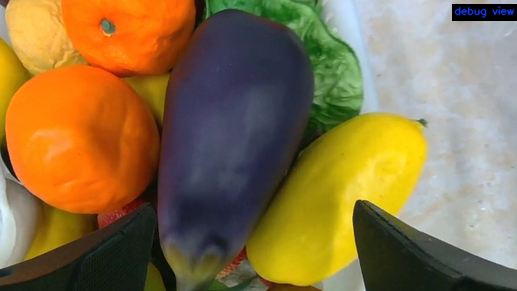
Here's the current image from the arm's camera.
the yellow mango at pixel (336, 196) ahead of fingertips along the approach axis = 2 cm.
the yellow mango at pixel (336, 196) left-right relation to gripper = Right.
